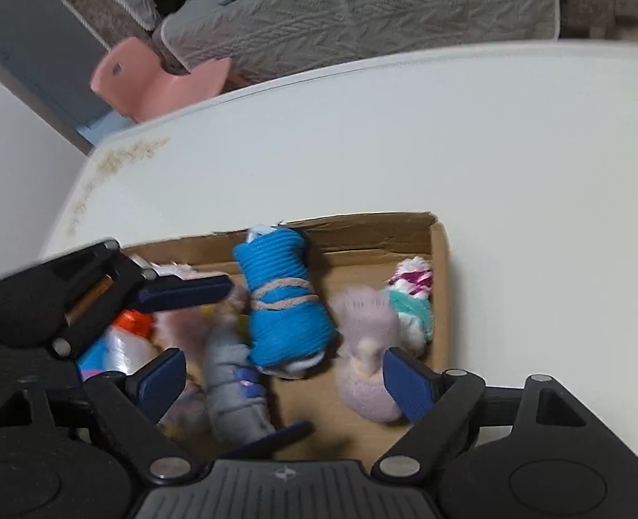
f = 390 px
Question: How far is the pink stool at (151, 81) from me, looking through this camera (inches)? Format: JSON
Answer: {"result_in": 36}

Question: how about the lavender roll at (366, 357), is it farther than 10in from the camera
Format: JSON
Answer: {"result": false}

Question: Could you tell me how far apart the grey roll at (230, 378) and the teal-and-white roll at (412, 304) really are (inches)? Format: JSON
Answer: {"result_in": 4}

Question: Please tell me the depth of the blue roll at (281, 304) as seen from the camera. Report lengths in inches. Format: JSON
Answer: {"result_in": 8}

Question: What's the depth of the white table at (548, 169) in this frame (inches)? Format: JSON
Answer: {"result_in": 9}

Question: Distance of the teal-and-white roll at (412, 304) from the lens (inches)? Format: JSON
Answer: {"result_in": 7}

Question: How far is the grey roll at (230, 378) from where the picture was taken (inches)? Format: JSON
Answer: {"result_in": 8}

